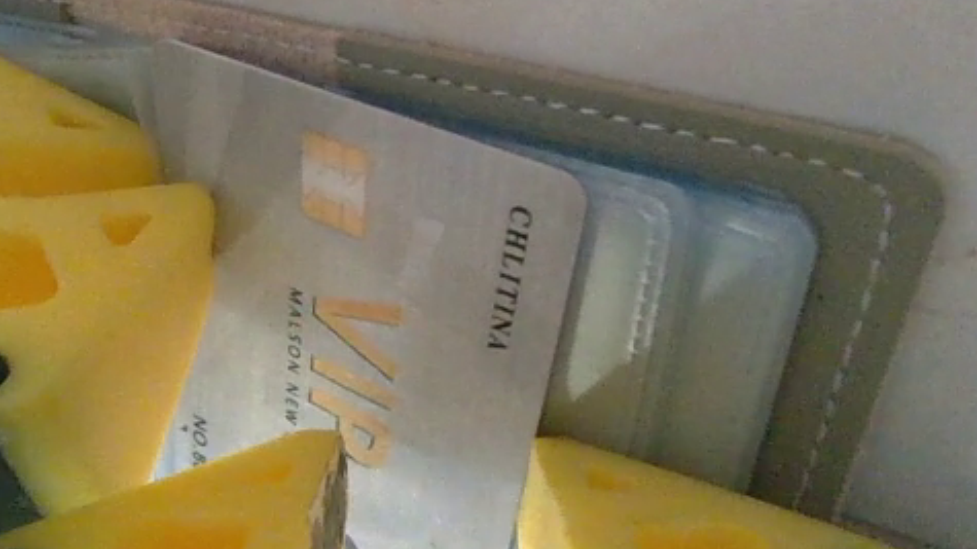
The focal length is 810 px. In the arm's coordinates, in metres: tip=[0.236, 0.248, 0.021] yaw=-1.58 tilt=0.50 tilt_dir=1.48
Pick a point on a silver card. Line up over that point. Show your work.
Silver card: pixel (389, 307)
Going straight down, the gripper lands at: (454, 443)
Offset right in the image ~ -0.010 m
Offset up in the image ~ 0.016 m
Image right, in the arm's axes = (cos(yaw), sin(yaw)) = (cos(-1.58), sin(-1.58)) = (-0.009, -1.000)
Image up, in the arm's axes = (-sin(yaw), cos(yaw)) = (1.000, -0.009)
Move = offset right * image right + offset up * image up = -0.010 * (-0.009, -1.000) + 0.016 * (1.000, -0.009) = (0.016, 0.010) m
Goal = tip + move = (0.236, 0.248) + (0.016, 0.010) = (0.252, 0.258) m
Length of the move = sqrt(0.016**2 + 0.010**2) = 0.019 m
Lined up to begin with (within 0.02 m)? 0.019 < 0.02, so yes
